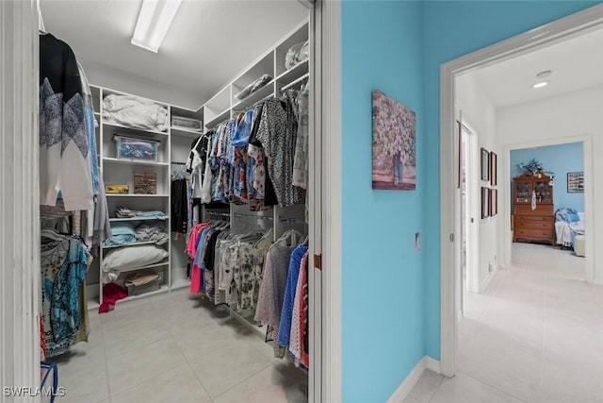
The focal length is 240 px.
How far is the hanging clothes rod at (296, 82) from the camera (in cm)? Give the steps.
Edges: (277, 81), (309, 75)
Actual span ~ 23.4 cm
Span in the image = sqrt((309 - 277)**2 + (81 - 75)**2) = 33 px
Distance = focal length * actual span / span in the image = 240 * 23.4 / 33 = 170.2 cm
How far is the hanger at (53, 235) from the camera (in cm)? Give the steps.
Edges: (40, 231), (64, 238)
Actual span ~ 17.9 cm
Span in the image = sqrt((64 - 40)**2 + (238 - 231)**2) = 25 px
Distance = focal length * actual span / span in the image = 240 * 17.9 / 25 = 171.8 cm
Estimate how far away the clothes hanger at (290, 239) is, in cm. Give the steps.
Edges: (274, 243), (300, 232)
Actual span ~ 21.3 cm
Span in the image = sqrt((300 - 274)**2 + (243 - 232)**2) = 28 px
Distance = focal length * actual span / span in the image = 240 * 21.3 / 28 = 182.6 cm
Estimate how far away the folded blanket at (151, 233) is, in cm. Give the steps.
Edges: (135, 233), (168, 236)
Actual span ~ 41.1 cm
Span in the image = sqrt((168 - 135)**2 + (236 - 233)**2) = 33 px
Distance = focal length * actual span / span in the image = 240 * 41.1 / 33 = 298.9 cm
